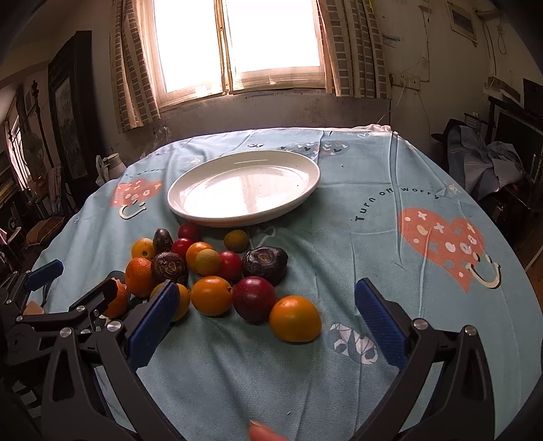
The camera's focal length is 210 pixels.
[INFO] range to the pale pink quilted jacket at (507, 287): not in this picture
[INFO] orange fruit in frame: yes
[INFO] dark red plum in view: yes
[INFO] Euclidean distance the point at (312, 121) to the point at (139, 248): 43.1 inches
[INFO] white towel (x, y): white towel not visible
